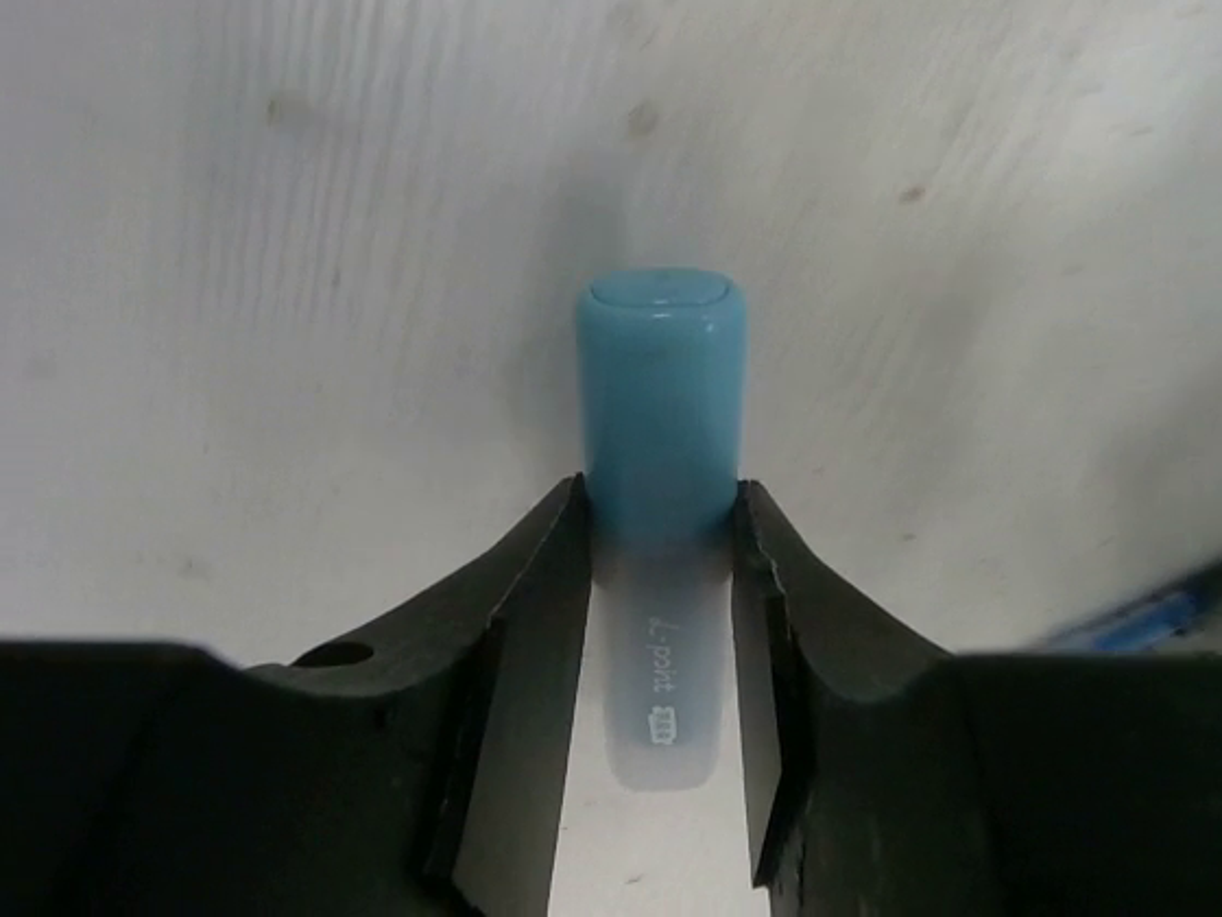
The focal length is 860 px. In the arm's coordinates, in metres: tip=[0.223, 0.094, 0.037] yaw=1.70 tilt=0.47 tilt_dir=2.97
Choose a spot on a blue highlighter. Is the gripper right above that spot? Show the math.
Blue highlighter: pixel (660, 394)
Spot straight below the gripper: (662, 501)
Offset right in the image ~ -0.001 m
Offset up in the image ~ 0.027 m
Image right, in the arm's axes = (cos(yaw), sin(yaw)) = (cos(1.70), sin(1.70)) = (-0.129, 0.992)
Image up, in the arm's axes = (-sin(yaw), cos(yaw)) = (-0.992, -0.129)
Move = offset right * image right + offset up * image up = -0.001 * (-0.129, 0.992) + 0.027 * (-0.992, -0.129) = (-0.027, -0.004) m
Target = tip + move = (0.223, 0.094) + (-0.027, -0.004) = (0.196, 0.090) m
Distance to move = sqrt((-0.027)**2 + (-0.004)**2) = 0.027 m
Lined up (within 0.02 m)? 0.027 >= 0.02, so no
